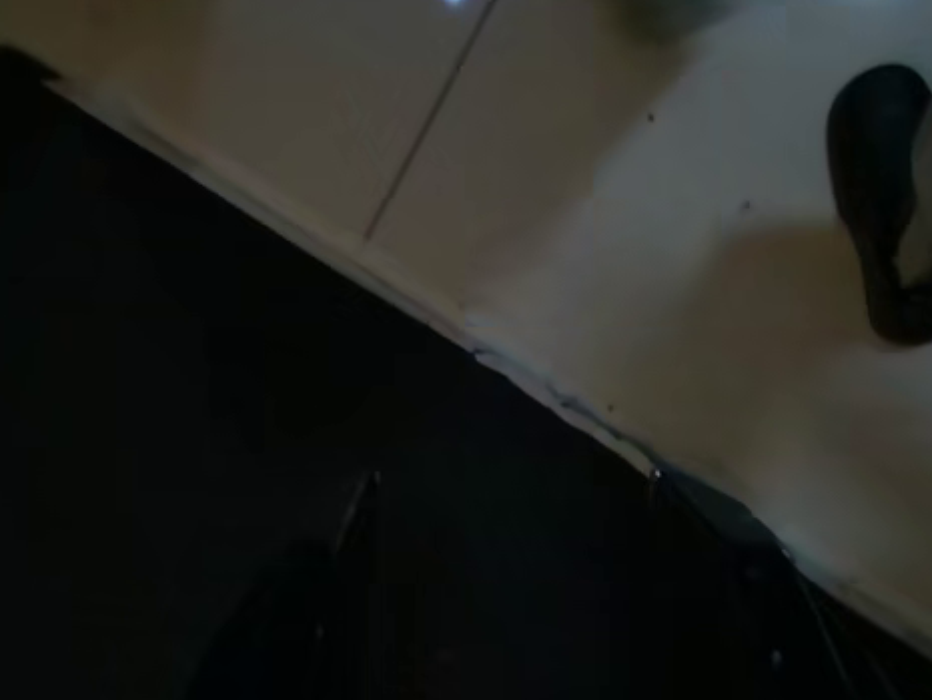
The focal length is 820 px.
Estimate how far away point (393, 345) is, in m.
0.66
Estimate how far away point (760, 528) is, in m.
0.09
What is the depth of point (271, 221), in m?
0.66
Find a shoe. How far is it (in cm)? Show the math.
Position in the image: (886, 205)
Edges: (868, 68), (915, 345)
Apparent span = sqrt((915 - 868)^2 + (345 - 68)^2) = 281 px
Physical span ≈ 19.1 cm
Distance from the camera = focal length * physical span / apparent span = 820 * 19.1 / 281 = 55.7 cm
